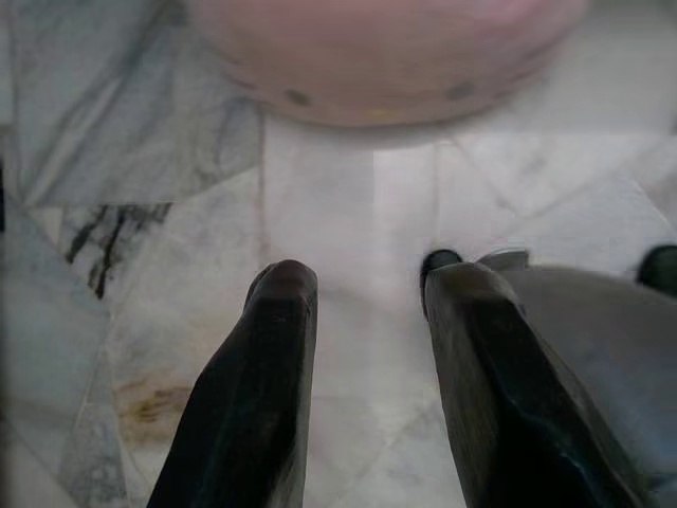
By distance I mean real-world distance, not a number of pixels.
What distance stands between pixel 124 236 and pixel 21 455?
0.458 m

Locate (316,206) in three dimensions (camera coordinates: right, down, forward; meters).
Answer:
(-0.033, -0.068, 0.642)

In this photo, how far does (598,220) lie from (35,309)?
35.99 inches

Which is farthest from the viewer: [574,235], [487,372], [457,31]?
[574,235]

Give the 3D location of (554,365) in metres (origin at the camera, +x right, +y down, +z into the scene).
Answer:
(0.032, 0.017, 0.063)

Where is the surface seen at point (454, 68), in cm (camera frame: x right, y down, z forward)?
(11.2, -17.9, 41.3)

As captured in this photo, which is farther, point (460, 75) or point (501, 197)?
point (501, 197)

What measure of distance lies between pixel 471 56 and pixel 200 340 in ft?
1.810

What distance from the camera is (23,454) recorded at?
76.9cm

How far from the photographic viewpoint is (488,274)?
0.287ft

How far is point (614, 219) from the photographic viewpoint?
58.8cm

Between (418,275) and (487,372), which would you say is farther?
(418,275)

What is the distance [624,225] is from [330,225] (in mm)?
413

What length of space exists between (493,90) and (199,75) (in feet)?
1.439

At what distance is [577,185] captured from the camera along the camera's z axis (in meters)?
0.593

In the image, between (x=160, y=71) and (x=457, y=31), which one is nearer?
(x=457, y=31)

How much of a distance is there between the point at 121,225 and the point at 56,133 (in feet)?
0.628

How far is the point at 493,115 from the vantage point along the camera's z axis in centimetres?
60.0

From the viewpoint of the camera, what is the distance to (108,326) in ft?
2.365

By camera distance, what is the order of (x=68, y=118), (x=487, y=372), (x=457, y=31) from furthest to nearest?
1. (x=68, y=118)
2. (x=457, y=31)
3. (x=487, y=372)

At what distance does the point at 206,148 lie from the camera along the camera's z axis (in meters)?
0.662

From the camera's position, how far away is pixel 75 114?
2.289 ft

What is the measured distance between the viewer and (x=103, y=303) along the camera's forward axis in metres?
0.716
